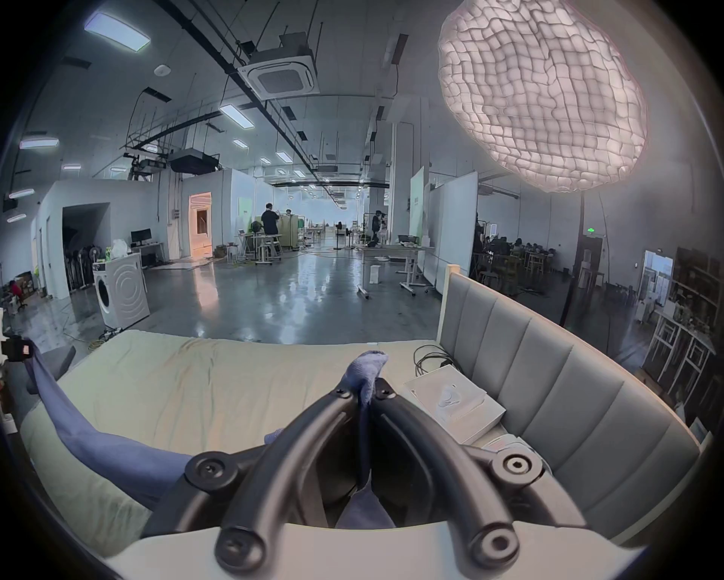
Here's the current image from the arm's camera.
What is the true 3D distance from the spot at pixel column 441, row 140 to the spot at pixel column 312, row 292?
6.03 meters
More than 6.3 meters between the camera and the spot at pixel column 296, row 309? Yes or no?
no
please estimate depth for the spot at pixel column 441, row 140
5.33 meters
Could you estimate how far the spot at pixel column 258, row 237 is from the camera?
5.46 meters
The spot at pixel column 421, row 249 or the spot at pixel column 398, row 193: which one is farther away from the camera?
the spot at pixel column 398, row 193
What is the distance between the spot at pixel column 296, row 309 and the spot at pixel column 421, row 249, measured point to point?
2.12 meters
